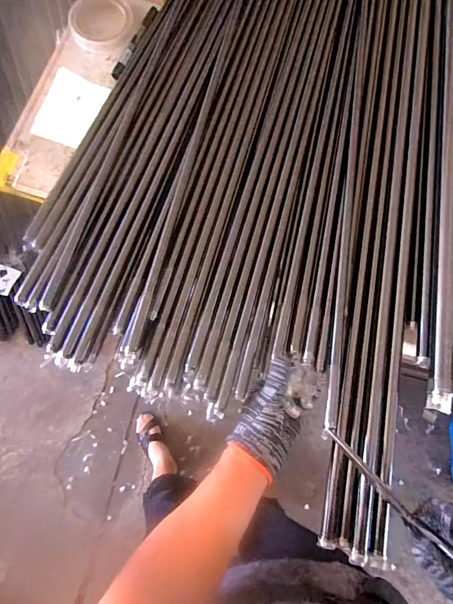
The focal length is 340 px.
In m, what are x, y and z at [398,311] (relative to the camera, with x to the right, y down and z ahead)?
(0.216, 0.012, 0.439)

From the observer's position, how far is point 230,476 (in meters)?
0.364

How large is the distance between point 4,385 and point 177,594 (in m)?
1.147

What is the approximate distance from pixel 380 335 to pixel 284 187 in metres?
0.230

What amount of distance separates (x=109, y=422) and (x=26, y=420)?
280mm

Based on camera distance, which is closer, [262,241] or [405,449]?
[262,241]

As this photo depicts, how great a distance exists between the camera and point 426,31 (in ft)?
1.749

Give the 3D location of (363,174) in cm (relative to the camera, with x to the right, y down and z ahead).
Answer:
(19.2, -18.0, 49.2)

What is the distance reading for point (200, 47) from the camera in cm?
52.1

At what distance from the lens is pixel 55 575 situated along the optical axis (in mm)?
1039

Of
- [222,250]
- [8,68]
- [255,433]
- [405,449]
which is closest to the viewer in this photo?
[255,433]

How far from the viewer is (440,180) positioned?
0.470 m

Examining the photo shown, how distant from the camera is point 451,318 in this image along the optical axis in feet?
1.355

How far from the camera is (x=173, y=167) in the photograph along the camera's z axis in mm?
472

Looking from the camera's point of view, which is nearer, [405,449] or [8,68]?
[8,68]

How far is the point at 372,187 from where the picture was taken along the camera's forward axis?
494mm

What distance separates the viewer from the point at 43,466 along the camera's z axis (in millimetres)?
1129

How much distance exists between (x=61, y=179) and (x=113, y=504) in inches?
41.28

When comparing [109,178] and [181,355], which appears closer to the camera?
[181,355]

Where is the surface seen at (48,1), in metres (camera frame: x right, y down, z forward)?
(-0.344, -0.582, 0.667)

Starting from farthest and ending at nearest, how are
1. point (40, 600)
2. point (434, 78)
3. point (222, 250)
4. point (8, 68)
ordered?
1. point (40, 600)
2. point (8, 68)
3. point (434, 78)
4. point (222, 250)

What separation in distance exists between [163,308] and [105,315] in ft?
0.241

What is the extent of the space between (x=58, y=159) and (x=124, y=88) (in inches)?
5.72
